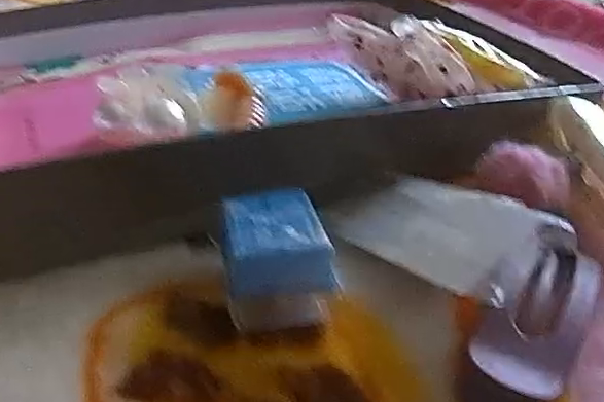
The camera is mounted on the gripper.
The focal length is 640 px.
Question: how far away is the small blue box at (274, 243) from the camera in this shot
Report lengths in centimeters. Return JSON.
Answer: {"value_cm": 18.0}

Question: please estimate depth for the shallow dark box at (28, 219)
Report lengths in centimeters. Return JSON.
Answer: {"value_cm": 19.0}

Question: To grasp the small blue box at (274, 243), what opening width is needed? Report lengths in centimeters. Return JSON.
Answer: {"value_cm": 3.1}

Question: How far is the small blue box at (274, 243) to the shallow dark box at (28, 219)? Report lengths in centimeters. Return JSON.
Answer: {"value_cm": 8.0}

